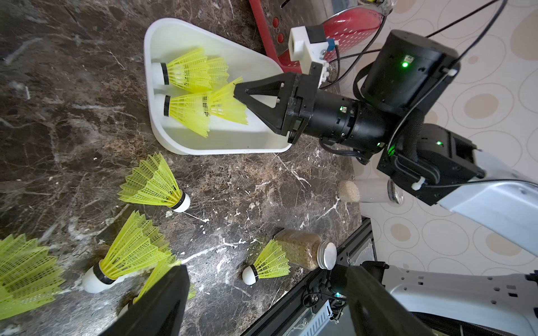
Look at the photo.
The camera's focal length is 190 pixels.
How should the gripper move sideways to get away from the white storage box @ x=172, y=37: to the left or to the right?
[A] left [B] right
[B] right
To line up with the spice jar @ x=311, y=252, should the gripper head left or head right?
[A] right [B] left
[A] right
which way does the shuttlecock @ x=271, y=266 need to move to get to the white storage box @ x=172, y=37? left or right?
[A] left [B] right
[A] left
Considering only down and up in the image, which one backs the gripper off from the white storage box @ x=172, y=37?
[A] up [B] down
[B] down
